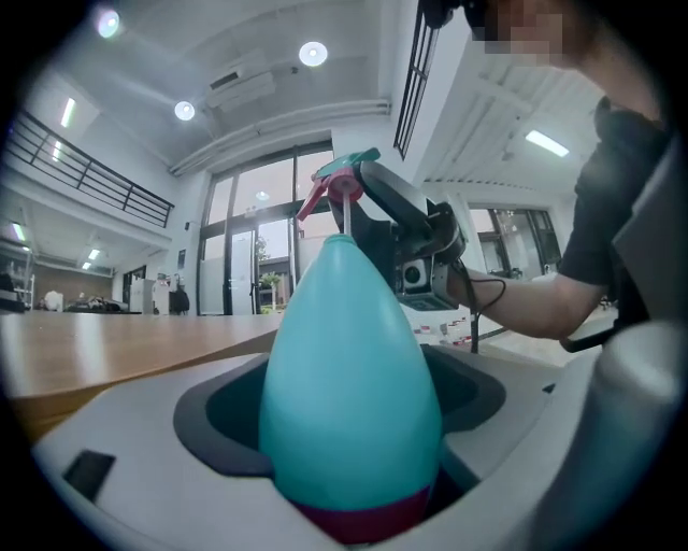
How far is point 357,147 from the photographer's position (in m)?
2.480

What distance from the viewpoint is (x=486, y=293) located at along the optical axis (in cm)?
16.8

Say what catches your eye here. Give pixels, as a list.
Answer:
- dip tube (346, 215)
- teal spray bottle (350, 376)
